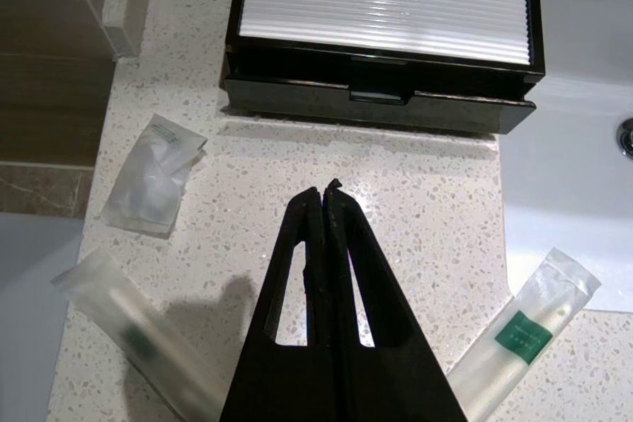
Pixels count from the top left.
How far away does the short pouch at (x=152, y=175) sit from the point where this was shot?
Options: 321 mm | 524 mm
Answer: 321 mm
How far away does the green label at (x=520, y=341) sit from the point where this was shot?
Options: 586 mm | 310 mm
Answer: 310 mm
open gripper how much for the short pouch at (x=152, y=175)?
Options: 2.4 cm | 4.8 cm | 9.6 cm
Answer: 4.8 cm
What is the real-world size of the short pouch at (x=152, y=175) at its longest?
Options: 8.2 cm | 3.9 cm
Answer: 8.2 cm
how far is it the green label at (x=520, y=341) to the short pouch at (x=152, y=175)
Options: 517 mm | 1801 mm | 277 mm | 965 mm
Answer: 277 mm
